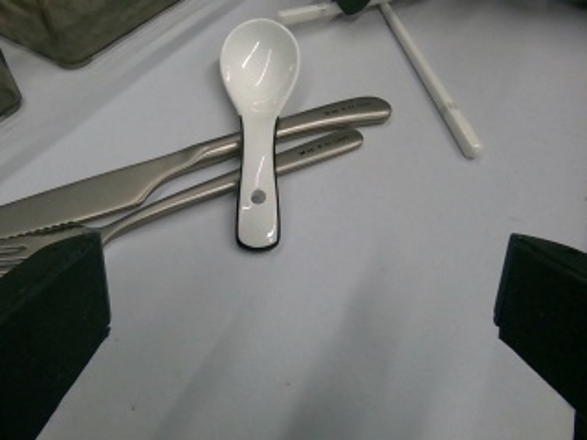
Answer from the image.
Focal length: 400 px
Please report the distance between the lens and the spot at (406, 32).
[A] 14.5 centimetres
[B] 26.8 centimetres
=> [B]
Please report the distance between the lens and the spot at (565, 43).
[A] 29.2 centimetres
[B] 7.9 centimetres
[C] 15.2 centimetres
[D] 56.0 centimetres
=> [A]
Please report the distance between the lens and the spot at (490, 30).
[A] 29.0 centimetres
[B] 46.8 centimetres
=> [A]
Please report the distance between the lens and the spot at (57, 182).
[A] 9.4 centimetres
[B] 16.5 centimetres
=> [B]
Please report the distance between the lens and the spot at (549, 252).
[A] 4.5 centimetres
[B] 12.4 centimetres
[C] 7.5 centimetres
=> [C]
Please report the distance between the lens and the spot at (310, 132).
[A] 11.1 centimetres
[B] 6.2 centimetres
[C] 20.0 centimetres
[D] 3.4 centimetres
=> [C]
